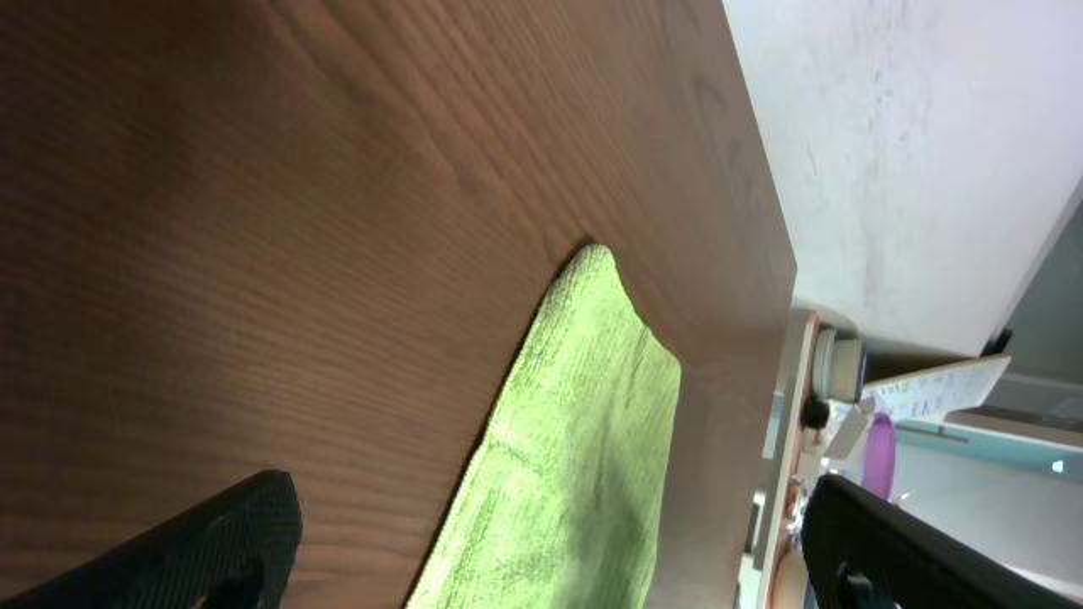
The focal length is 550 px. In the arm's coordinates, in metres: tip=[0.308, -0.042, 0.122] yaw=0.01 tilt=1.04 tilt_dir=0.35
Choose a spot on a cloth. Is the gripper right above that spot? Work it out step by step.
Cloth: at (547, 542)
Spot straight below the gripper: (169, 375)
Offset right in the picture ≈ 0.216 m
Offset up in the picture ≈ -0.170 m
Picture right, in the arm's axes = (cos(yaw), sin(yaw)) = (cos(0.01), sin(0.01)) = (1.000, 0.010)
Picture up, in the arm's axes = (-sin(yaw), cos(yaw)) = (-0.010, 1.000)
Move = offset right × picture right + offset up × picture up = 0.216 × (1.000, 0.010) + (-0.170) × (-0.010, 1.000) = (0.218, -0.168) m
Target = tip + move = (0.308, -0.042) + (0.218, -0.168) = (0.526, -0.210) m
Distance to move = √(0.218² + (-0.168)²) = 0.275 m
Lined up (within 0.02 m)? 0.275 ≥ 0.02, so no
